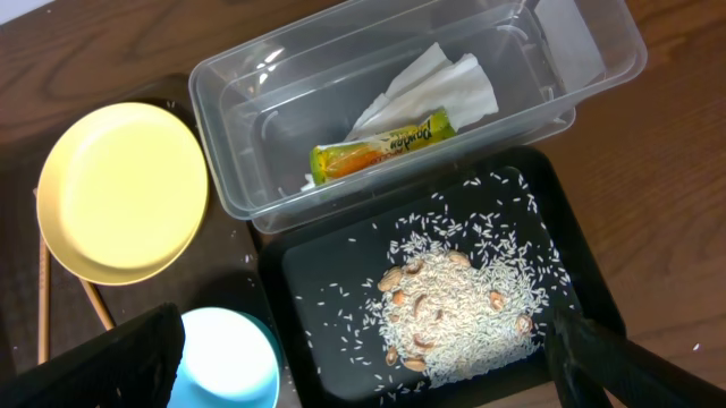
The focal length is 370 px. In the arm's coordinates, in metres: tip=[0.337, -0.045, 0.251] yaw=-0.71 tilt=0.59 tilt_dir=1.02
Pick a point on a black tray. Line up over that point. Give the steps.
Black tray: pixel (318, 282)
Spot straight below the gripper: (389, 281)
Gap right in the image ≈ -0.068 m
Gap up in the image ≈ -0.002 m
Image right, in the arm's axes = (cos(yaw), sin(yaw)) = (cos(-0.71), sin(-0.71)) = (0.758, -0.652)
Image up, in the arm's axes = (-sin(yaw), cos(yaw)) = (0.652, 0.758)
Move = gap right × image right + gap up × image up = -0.068 × (0.758, -0.652) + (-0.002) × (0.652, 0.758) = (-0.053, 0.043) m
Goal = tip + move = (0.337, -0.045) + (-0.053, 0.043) = (0.284, -0.002) m
Distance to move = √((-0.053)² + 0.043²) = 0.068 m
Lined up before moving (within 0.02 m)? 0.068 ≥ 0.02, so no
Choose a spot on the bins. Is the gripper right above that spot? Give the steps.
Bins: pixel (374, 368)
Spot straight below the gripper: (389, 281)
Gap right in the image ≈ -0.014 m
Gap up in the image ≈ -0.078 m
Image right, in the arm's axes = (cos(yaw), sin(yaw)) = (cos(-0.71), sin(-0.71)) = (0.758, -0.652)
Image up, in the arm's axes = (-sin(yaw), cos(yaw)) = (0.652, 0.758)
Move = gap right × image right + gap up × image up = -0.014 × (0.758, -0.652) + (-0.078) × (0.652, 0.758) = (-0.061, -0.050) m
Goal = tip + move = (0.337, -0.045) + (-0.061, -0.050) = (0.276, -0.095) m
Distance to move = √((-0.061)² + (-0.050)²) = 0.079 m
Lined up (within 0.02 m)? 0.079 ≥ 0.02, so no
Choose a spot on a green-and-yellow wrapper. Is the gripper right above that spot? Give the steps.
Green-and-yellow wrapper: pixel (380, 147)
Spot straight below the gripper: (389, 281)
Gap right in the image ≈ -0.007 m
Gap up in the image ≈ 0.120 m
Image right, in the arm's axes = (cos(yaw), sin(yaw)) = (cos(-0.71), sin(-0.71)) = (0.758, -0.652)
Image up, in the arm's axes = (-sin(yaw), cos(yaw)) = (0.652, 0.758)
Move = gap right × image right + gap up × image up = -0.007 × (0.758, -0.652) + 0.120 × (0.652, 0.758) = (0.073, 0.096) m
Goal = tip + move = (0.337, -0.045) + (0.073, 0.096) = (0.410, 0.051) m
Distance to move = √(0.073² + 0.096²) = 0.121 m
Lined up (within 0.02 m)? 0.121 ≥ 0.02, so no
